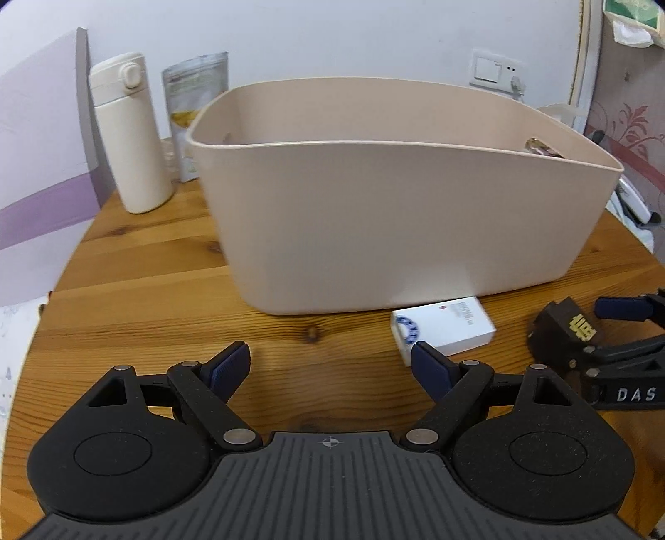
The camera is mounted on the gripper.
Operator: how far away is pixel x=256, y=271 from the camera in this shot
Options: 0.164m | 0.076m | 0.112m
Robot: 0.164m
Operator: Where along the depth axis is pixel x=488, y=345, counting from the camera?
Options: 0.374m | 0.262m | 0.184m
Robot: 0.184m
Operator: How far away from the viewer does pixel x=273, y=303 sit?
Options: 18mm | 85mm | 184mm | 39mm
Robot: 184mm
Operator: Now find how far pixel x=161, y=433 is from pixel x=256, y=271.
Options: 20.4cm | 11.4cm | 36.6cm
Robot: 11.4cm
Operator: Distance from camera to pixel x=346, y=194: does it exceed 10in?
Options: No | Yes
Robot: No
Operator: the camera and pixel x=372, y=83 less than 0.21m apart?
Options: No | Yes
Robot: No
